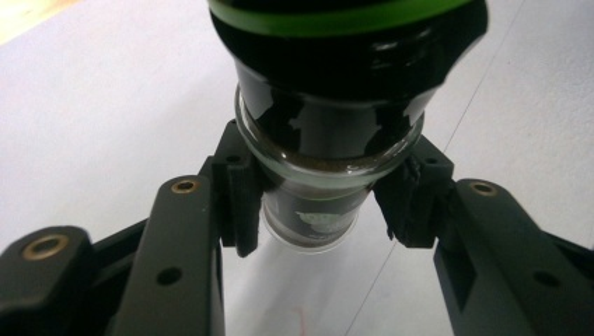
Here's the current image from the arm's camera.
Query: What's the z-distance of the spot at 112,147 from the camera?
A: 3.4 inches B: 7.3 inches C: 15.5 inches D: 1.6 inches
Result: B: 7.3 inches
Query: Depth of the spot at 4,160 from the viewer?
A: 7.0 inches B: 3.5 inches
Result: A: 7.0 inches
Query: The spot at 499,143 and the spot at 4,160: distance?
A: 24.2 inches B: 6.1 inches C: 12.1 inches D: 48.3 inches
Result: C: 12.1 inches
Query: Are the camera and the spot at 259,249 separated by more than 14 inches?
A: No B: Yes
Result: A: No
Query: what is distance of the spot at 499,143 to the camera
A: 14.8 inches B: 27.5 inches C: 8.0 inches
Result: C: 8.0 inches
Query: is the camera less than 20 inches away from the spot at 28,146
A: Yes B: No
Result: A: Yes
